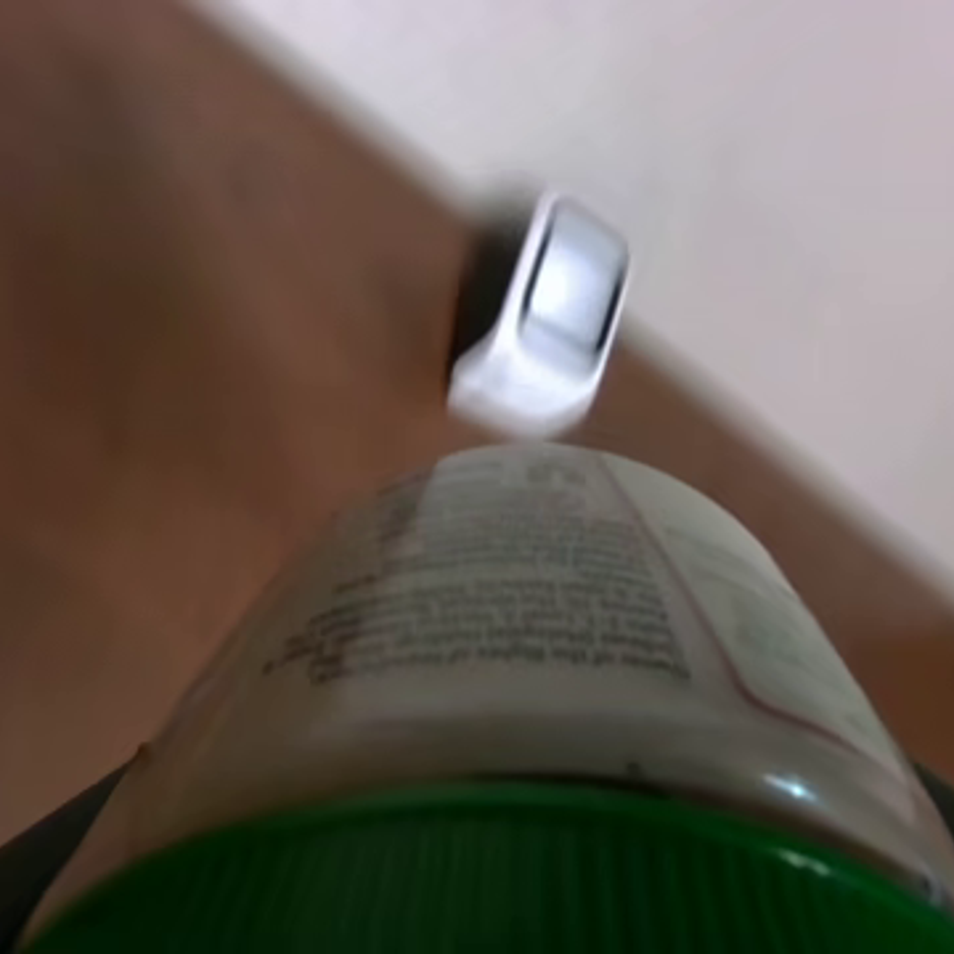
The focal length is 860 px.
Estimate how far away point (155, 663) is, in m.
0.390
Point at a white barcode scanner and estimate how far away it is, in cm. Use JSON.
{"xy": [549, 261], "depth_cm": 52.5}
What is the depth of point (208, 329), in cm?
45.1
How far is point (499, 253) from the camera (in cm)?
58.0
